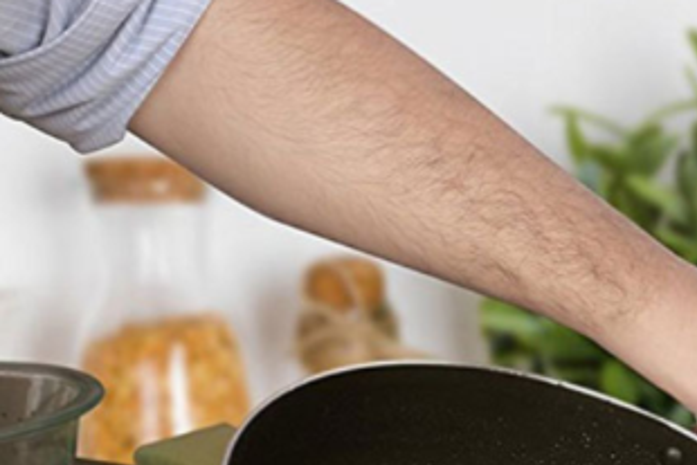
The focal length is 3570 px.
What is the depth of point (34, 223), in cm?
295.7
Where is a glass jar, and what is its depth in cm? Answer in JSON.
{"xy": [156, 313], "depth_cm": 274.7}
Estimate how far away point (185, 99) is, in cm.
162.3
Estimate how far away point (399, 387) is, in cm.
158.8
